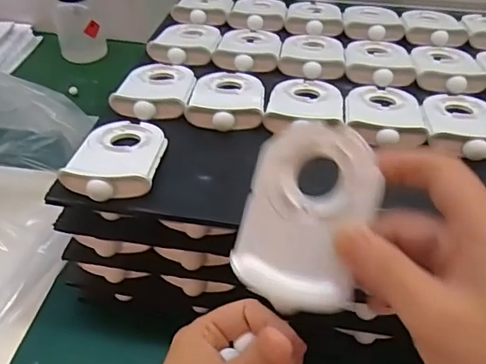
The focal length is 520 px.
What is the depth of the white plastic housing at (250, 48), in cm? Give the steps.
Endpoints: (213, 52), (278, 59)
Physical size ≈ 6.1 cm
Size in pixels = √((278 − 213)² + (59 − 52)²) = 65 px
Distance = focal length × physical size ÷ size in pixels = 520 × 6.1 ÷ 65 = 48.8 cm
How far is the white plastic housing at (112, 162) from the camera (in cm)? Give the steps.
Endpoints: (59, 170), (156, 170)
Physical size ≈ 6.6 cm
Size in pixels = 156 − 59 = 97 px
Distance = focal length × physical size ÷ size in pixels = 520 × 6.6 ÷ 97 = 35.4 cm
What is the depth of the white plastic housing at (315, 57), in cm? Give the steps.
Endpoints: (279, 55), (344, 60)
Physical size ≈ 6.0 cm
Size in pixels = √((344 − 279)² + (60 − 55)²) = 65 px
Distance = focal length × physical size ÷ size in pixels = 520 × 6.0 ÷ 65 = 48.0 cm
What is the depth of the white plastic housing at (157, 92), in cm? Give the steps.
Endpoints: (110, 95), (190, 95)
Physical size ≈ 6.6 cm
Size in pixels = 190 − 110 = 80 px
Distance = focal length × physical size ÷ size in pixels = 520 × 6.6 ÷ 80 = 42.9 cm
